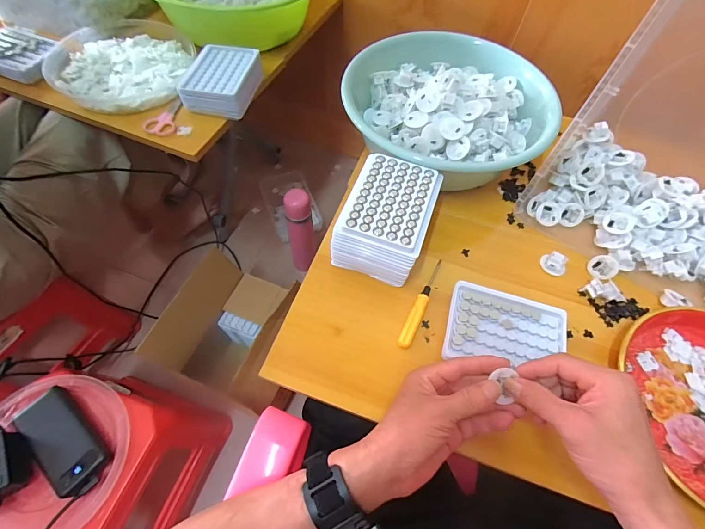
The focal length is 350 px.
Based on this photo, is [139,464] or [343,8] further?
[343,8]

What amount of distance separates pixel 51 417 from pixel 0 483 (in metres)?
0.089

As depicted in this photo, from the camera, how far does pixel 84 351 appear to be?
72.9 centimetres

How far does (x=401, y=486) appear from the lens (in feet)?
0.977

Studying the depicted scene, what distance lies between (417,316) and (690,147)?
0.481 metres

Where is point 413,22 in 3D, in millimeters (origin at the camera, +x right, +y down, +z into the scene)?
(131, -516, 747)

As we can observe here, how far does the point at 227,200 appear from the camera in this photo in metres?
0.939

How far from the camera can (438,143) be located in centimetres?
46.1

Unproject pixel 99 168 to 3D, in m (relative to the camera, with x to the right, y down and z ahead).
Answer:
(-0.434, -0.165, 0.600)

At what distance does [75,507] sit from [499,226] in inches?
27.21

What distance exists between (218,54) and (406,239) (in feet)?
1.492

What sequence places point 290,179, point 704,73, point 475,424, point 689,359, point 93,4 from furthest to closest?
point 290,179
point 93,4
point 704,73
point 689,359
point 475,424

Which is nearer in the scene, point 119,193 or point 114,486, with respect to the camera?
point 114,486

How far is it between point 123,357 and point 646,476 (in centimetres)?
95.3

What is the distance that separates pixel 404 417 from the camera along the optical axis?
0.302 metres

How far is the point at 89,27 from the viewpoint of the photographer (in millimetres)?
572

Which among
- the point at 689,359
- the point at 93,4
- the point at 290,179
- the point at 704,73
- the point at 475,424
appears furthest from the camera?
the point at 290,179

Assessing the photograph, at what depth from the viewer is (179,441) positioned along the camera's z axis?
601 millimetres

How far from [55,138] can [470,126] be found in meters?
0.633

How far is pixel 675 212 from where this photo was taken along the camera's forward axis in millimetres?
450

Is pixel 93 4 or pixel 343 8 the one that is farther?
pixel 343 8

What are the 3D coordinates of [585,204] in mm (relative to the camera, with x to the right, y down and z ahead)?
(314, -81, 469)

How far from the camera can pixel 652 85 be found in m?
0.515
